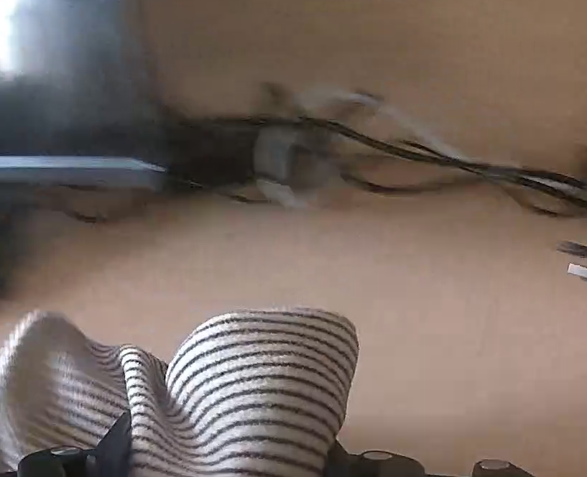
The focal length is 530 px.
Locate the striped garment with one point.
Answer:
(241, 392)

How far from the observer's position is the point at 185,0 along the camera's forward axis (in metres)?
0.424

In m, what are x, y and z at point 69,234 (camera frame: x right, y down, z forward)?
(-0.194, -0.007, 0.434)

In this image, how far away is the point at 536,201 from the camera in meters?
0.370

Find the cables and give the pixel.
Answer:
(464,162)

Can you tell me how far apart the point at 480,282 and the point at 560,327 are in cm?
5.9

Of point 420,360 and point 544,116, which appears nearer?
point 420,360

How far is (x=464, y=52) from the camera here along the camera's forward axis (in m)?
0.371

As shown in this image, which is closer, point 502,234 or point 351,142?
point 502,234

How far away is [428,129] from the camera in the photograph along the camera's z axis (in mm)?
409

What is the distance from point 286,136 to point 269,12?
11.4 centimetres

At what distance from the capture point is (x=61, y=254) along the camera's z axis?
0.411m

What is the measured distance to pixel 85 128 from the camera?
296mm

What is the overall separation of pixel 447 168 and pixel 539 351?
0.627 ft

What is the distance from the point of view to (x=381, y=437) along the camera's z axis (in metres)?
0.237

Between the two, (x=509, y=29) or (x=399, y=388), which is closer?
(x=399, y=388)

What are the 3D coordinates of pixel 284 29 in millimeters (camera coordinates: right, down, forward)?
(-4, -172, 412)

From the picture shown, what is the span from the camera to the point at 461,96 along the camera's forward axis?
0.391 m

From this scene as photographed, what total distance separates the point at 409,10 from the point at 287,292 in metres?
0.230
